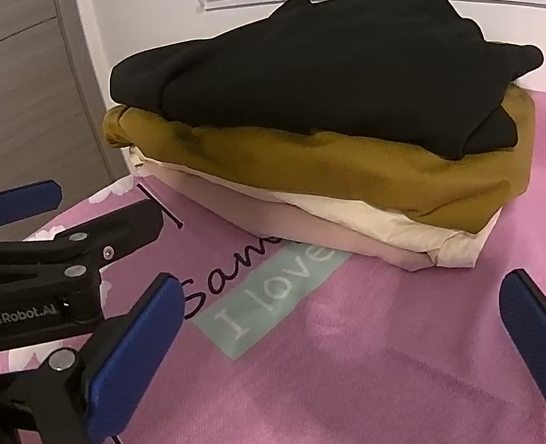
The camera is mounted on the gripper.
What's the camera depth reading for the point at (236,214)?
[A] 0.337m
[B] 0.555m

[A] 0.337m

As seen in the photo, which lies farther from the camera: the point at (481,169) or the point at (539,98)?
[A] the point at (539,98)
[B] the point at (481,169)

[A] the point at (539,98)

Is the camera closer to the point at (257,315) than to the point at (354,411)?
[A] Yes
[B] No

[B] No

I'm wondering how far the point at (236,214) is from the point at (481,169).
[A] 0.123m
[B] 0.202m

[B] 0.202m

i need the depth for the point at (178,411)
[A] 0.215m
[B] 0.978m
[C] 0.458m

[A] 0.215m

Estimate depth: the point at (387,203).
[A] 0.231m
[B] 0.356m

[A] 0.231m

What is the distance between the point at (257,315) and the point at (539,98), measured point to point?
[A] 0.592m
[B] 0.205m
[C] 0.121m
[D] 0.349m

[D] 0.349m

